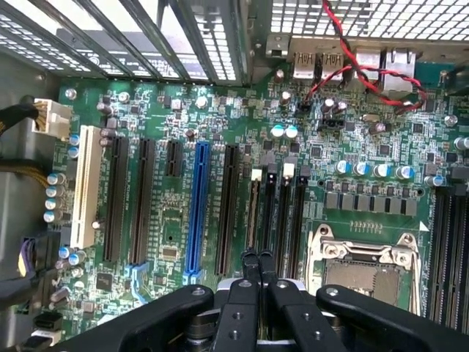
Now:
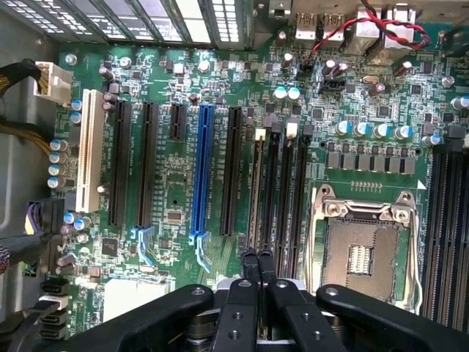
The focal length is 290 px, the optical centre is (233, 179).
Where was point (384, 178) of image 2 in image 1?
[384, 219]
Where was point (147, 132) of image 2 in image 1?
[143, 168]
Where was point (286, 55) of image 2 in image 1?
[284, 93]
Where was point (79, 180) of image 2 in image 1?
[74, 216]
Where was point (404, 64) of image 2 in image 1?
[405, 103]
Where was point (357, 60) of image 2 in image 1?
[357, 97]
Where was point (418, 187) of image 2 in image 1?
[420, 229]
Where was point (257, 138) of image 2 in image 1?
[253, 178]
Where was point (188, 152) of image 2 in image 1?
[184, 188]
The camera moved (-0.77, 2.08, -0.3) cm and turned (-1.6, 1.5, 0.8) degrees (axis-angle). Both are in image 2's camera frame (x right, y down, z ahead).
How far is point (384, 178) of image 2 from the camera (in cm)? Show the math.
Match in image 1: (384, 219)
Lens distortion: small
Without the rotation = (384, 219) rotated by (1.6, -1.5, -0.8) degrees = (374, 208)
Shift in y = 208 − 178 = 30 px
Pixels from centre = 208 − 179 = 29 px
Depth = (focal length × move down − pixels from centre × move ahead) / shift = (290 × 2.08 − 29 × (-0.3)) / 30 = (603.2 − (-8.7)) / 30 = 611.9 / 30 = 20.4 cm
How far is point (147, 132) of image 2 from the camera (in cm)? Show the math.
Match in image 1: (143, 168)
Lens distortion: small
Without the rotation = (143, 168) rotated by (1.6, -1.5, -0.8) degrees = (134, 161)
Shift in y = 161 − 132 = 29 px
Pixels from centre = 161 − 179 = -18 px
Depth = (focal length × move down − pixels from centre × move ahead) / shift = (290 × 2.08 − (-18) × (-0.3)) / 29 = (603.2 − 5.4) / 29 = 597.8 / 29 = 20.6 cm
